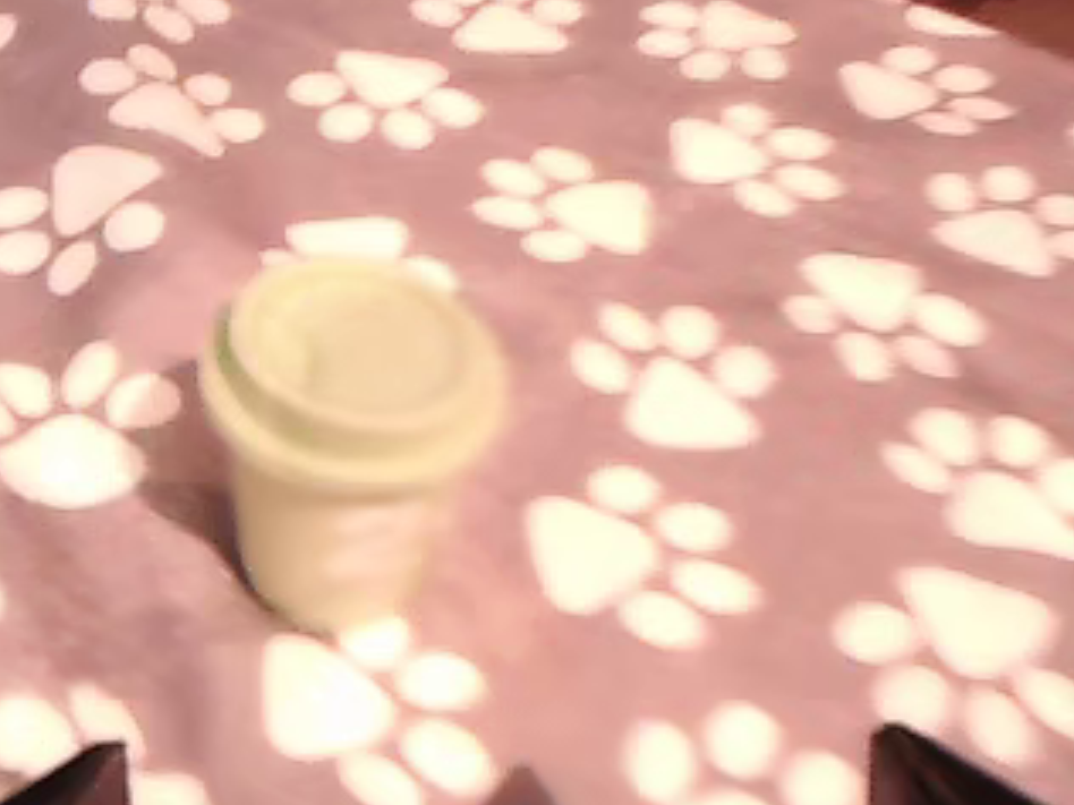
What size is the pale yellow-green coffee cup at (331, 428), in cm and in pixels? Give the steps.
True size ≈ 4.3 cm
Edges: (252, 580), (411, 276)
Size in the image = √((411 − 252)² + (580 − 276)²) = 343 px
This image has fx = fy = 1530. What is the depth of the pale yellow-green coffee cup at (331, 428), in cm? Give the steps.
Distance = focal length × true size ÷ size in the image = 1530 × 4.3 ÷ 343 = 19.2 cm
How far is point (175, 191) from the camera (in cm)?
24.8
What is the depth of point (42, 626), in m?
0.192
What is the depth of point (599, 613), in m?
0.208
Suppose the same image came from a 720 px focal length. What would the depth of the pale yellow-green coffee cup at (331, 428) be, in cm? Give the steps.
Distance = focal length × true size ÷ size in the image = 720 × 4.3 ÷ 343 = 9.0 cm
